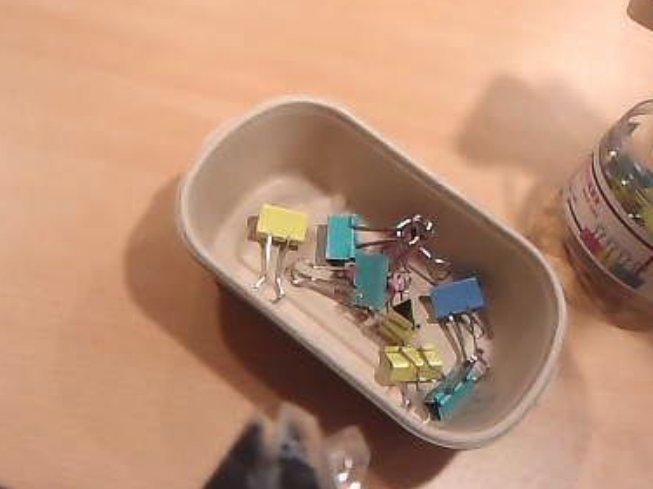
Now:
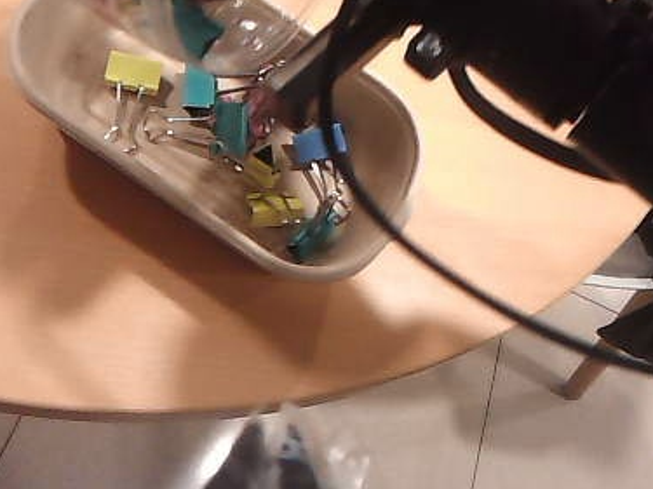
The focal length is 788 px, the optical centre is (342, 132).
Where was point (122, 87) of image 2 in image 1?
[272, 239]
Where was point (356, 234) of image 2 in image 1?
[495, 394]
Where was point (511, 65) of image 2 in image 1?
moved
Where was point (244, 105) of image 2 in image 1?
[383, 258]
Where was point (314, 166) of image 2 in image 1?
[451, 319]
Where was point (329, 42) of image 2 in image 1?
moved
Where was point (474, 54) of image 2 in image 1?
moved
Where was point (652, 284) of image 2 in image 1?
out of view
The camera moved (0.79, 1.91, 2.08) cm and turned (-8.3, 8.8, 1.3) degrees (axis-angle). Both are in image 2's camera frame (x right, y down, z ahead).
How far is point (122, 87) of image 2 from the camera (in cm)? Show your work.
Same point in image 1: (272, 239)
Lens distortion: small
With the camera's turn undone = (272, 239) rotated by (8.3, -8.8, -1.3) degrees = (150, 128)
Disparity in y = 128 - 87 = 41 px
Pixels from centre = 128 - 132 = -4 px
Depth = (focal length * move down - pixels from centre * move ahead) / disparity = (788 * 1.91 - (-4) * 2.08) / 41 = (1505.08 - (-8.32)) / 41 = 1513.4 / 41 = 36.9 cm
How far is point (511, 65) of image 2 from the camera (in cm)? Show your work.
Same point in image 1: it moved, so can't triangulate
Depth by eye ≈ 24.9 cm
